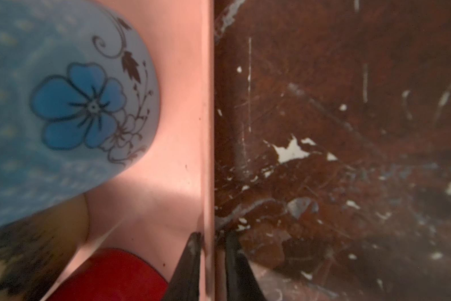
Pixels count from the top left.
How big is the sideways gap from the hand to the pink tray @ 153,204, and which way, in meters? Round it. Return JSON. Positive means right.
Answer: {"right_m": -0.03}
